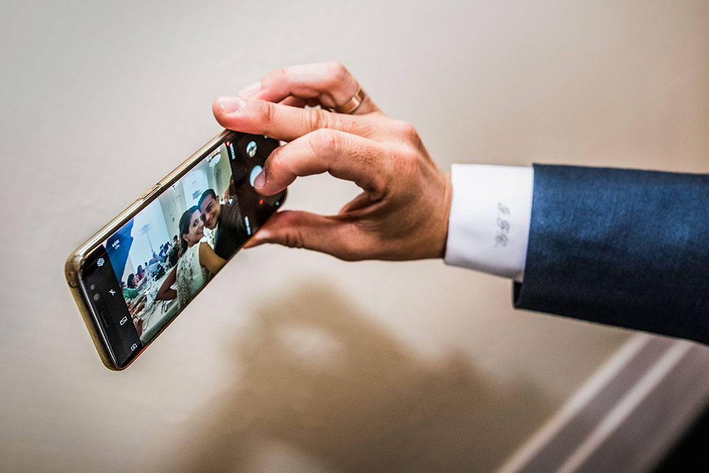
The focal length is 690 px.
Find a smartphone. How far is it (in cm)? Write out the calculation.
Position in the image: (169, 244)
Edges: (91, 334), (267, 138)
Size in the image = sqrt((267 - 91)^2 + (334 - 138)^2) = 263 px
Actual size ≈ 13.5 cm
Distance from the camera = focal length * actual size / size in the image = 690 * 13.5 / 263 = 35.4 cm
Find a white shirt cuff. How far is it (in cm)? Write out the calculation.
Position in the image: (489, 218)
Edges: (488, 272), (492, 166)
Size in the image = sqrt((492 - 488)^2 + (272 - 166)^2) = 106 px
Actual size ≈ 7.0 cm
Distance from the camera = focal length * actual size / size in the image = 690 * 7.0 / 106 = 45.6 cm
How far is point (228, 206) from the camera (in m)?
0.387
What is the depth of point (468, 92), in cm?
51.9
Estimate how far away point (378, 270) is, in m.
0.530
